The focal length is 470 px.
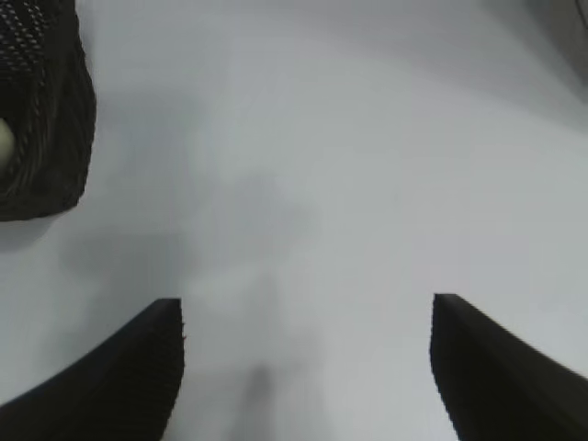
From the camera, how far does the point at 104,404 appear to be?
0.256 feet

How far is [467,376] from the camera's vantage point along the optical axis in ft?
0.33

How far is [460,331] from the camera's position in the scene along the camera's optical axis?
10.1 cm

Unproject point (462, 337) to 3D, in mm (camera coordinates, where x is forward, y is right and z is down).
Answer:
(101, 35, 27)

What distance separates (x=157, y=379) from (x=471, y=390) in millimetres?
67

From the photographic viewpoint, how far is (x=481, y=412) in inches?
3.70

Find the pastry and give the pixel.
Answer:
(5, 147)

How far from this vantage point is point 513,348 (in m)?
0.09

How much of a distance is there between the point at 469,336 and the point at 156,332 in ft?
0.22

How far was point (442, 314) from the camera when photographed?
11.3cm

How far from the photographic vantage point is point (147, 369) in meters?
0.10

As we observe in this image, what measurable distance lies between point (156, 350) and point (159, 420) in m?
0.02

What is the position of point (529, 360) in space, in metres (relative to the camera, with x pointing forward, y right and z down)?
(0.086, 0.042, 0.027)

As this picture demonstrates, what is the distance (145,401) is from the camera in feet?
0.32
